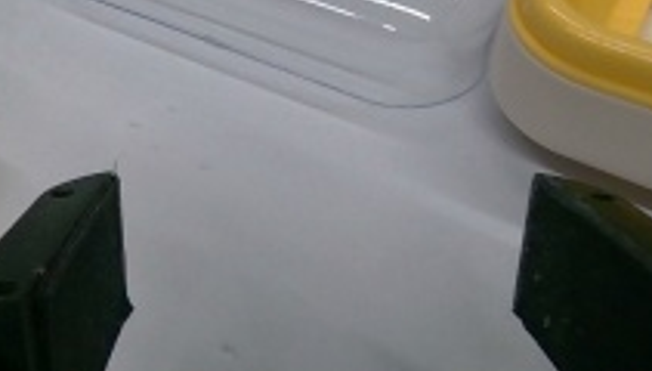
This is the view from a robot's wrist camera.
The image puts the point at 29,78 at a depth of 17 cm.
Of the point at 69,221 and the point at 97,88, the shallower in depth is the point at 69,221.
The point at 149,230 is at a depth of 14 cm.
distance from the point at 233,78 to the point at 29,78 is roughly 5 cm
